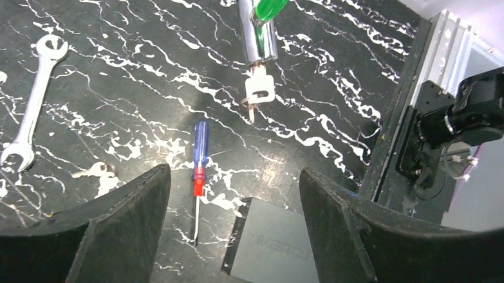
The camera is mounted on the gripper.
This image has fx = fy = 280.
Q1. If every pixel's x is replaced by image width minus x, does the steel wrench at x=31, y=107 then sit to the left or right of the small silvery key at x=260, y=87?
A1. right

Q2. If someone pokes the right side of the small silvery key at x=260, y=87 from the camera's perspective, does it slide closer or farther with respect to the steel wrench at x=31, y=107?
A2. closer

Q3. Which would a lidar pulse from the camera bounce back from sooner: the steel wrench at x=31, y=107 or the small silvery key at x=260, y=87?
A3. the small silvery key

